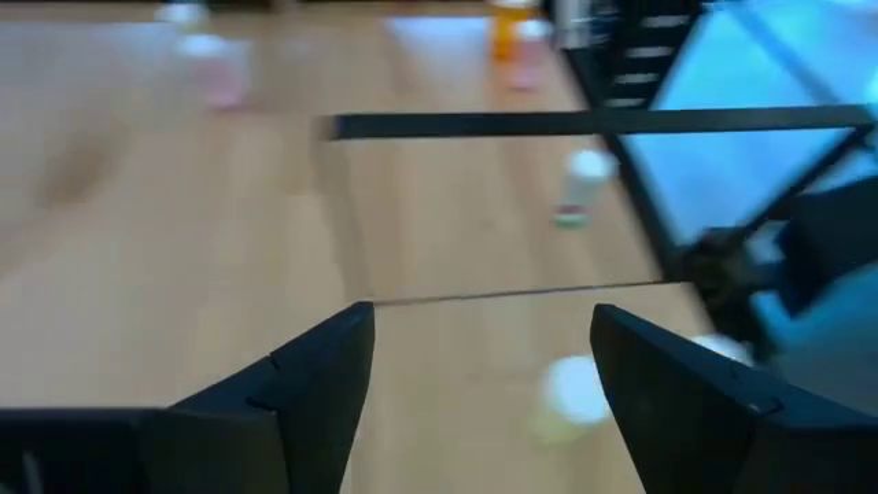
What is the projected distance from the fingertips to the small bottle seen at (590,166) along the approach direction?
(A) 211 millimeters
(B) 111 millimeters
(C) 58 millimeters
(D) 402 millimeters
A
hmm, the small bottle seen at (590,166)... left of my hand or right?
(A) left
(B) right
B
